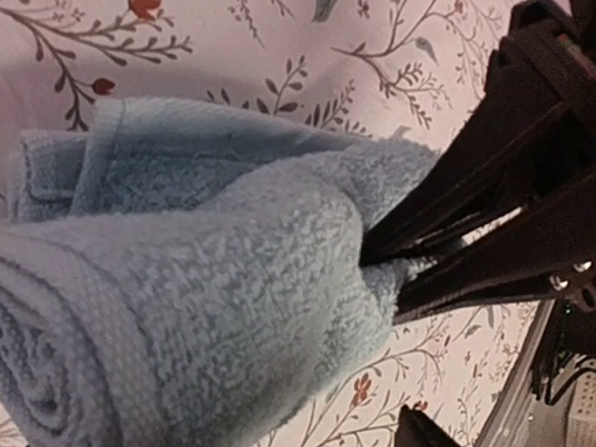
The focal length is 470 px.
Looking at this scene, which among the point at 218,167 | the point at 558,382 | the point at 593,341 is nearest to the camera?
the point at 218,167

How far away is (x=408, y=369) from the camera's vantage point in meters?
0.24

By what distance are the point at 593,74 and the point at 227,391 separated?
125 mm

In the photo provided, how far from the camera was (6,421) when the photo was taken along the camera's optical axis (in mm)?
98

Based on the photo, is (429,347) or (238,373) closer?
(238,373)

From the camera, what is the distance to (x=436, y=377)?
273 mm

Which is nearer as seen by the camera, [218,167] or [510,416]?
[218,167]

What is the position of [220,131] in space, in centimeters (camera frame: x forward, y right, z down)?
(12.4, -2.1, -2.5)

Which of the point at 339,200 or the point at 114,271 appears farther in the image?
the point at 339,200

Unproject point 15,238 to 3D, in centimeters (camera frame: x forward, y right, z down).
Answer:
(6.7, -4.6, 0.3)

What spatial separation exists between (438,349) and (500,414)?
0.19 m

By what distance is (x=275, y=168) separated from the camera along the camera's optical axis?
0.12m

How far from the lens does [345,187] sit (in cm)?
13.0

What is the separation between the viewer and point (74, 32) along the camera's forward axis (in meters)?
0.11

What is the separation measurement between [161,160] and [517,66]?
0.338ft

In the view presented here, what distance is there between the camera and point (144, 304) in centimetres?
6.6

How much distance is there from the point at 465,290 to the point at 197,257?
7.6 cm

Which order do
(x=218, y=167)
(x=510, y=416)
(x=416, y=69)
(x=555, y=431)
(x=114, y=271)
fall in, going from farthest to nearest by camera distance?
(x=555, y=431), (x=510, y=416), (x=416, y=69), (x=218, y=167), (x=114, y=271)

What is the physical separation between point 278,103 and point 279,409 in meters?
0.11

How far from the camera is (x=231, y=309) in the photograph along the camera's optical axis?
0.08m

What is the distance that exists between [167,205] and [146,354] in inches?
2.43

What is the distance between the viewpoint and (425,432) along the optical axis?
86mm

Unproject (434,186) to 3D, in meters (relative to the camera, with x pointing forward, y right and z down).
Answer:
(0.125, 0.038, -0.010)
